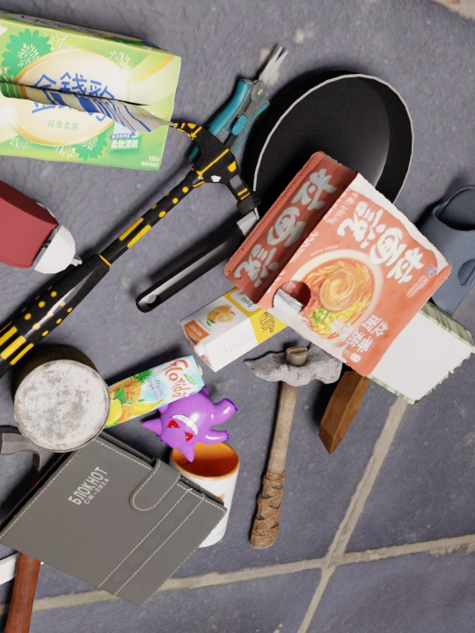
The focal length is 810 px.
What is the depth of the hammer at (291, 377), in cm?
104.5
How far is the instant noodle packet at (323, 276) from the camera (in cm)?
85.8
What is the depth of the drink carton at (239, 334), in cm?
89.4
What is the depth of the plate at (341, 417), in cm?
104.2
